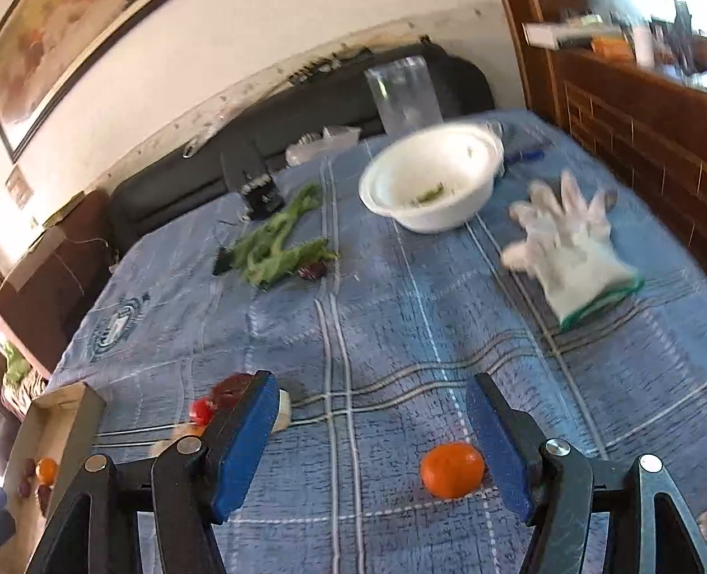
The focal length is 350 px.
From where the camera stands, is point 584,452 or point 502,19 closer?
point 584,452

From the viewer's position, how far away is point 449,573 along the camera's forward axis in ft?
0.40

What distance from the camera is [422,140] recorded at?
1.202 feet

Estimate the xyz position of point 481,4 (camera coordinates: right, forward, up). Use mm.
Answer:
(512, 994, 1180)

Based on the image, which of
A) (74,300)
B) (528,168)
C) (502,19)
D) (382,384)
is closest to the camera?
(382,384)

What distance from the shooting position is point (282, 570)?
0.15m

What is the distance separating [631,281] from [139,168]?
80.11 inches

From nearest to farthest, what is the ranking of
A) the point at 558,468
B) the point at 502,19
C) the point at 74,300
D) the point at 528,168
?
the point at 558,468 < the point at 528,168 < the point at 502,19 < the point at 74,300

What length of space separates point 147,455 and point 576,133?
1.12 m

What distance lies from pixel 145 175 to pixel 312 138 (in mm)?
943

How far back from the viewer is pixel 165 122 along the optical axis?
1394 mm

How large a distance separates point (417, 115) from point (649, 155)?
0.45m

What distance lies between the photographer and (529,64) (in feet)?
2.98

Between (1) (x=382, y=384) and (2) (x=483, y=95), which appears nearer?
(1) (x=382, y=384)

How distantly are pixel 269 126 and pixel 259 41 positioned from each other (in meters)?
0.45

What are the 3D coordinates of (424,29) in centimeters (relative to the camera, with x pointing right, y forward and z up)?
(27.7, 110.6, 106.3)

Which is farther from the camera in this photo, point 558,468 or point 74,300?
point 74,300

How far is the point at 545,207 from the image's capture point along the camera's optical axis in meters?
0.27

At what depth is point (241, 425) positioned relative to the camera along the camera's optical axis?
8.2 cm

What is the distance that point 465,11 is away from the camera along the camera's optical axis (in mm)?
1028

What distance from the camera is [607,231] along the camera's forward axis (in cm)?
20.8

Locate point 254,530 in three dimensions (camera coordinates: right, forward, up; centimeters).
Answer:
(-6.6, 17.4, -15.6)

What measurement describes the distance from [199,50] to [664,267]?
173.5 centimetres
